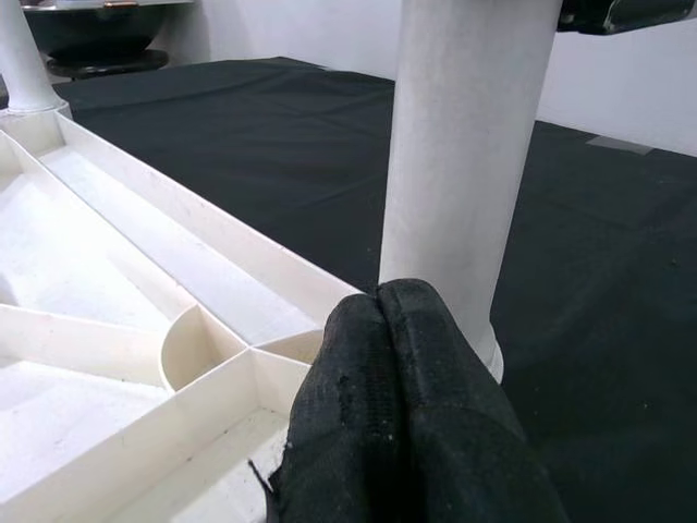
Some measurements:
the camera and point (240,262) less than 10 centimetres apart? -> No
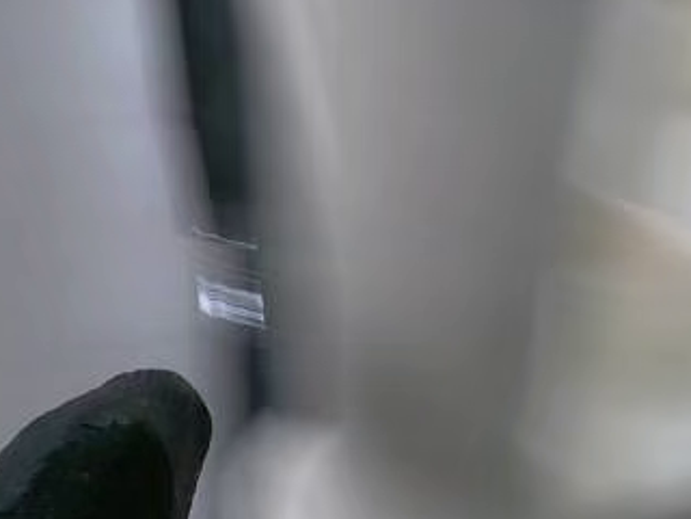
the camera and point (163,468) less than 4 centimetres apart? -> No
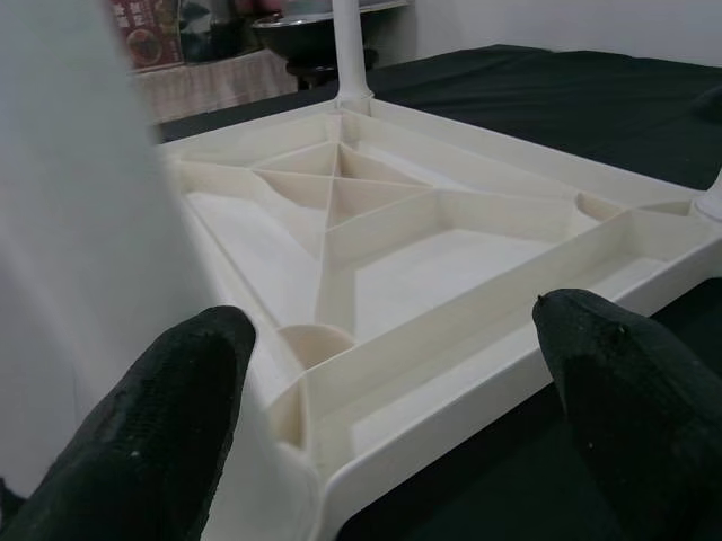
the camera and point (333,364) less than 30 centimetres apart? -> Yes
